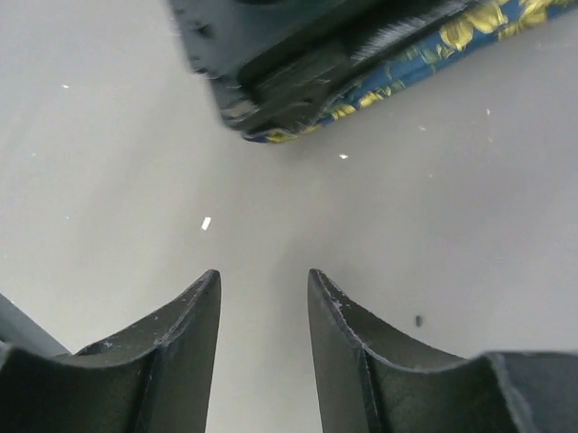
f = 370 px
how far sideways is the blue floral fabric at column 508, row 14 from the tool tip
Right by 12.2 centimetres.
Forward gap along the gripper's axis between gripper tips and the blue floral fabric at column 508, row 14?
Approximately 11.9 centimetres.
